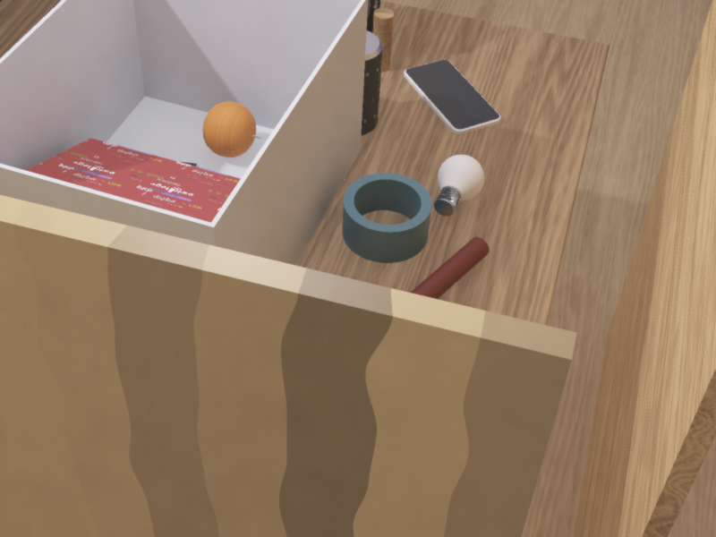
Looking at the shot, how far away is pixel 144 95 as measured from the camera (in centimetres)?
138.8

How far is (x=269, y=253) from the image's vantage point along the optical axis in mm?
1085

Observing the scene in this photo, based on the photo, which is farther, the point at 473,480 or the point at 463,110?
the point at 463,110

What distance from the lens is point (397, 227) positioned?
3.836 ft

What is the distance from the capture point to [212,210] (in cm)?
110.2

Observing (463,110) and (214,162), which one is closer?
(214,162)

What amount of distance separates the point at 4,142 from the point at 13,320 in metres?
0.47

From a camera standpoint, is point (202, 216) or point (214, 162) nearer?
point (202, 216)

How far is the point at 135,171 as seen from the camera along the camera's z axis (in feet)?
3.82

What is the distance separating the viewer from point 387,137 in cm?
135.6

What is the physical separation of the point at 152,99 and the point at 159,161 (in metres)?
0.21

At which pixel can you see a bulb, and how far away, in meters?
[457,183], 1.234 meters

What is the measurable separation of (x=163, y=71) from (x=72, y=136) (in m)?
0.17

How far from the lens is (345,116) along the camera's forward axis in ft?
4.00

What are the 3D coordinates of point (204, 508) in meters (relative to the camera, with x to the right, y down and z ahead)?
(-0.113, 0.177, 0.787)

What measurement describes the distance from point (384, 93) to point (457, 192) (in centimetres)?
25.1

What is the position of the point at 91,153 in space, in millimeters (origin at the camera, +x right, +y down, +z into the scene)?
(-297, -128, 1192)

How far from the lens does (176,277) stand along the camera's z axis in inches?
24.11
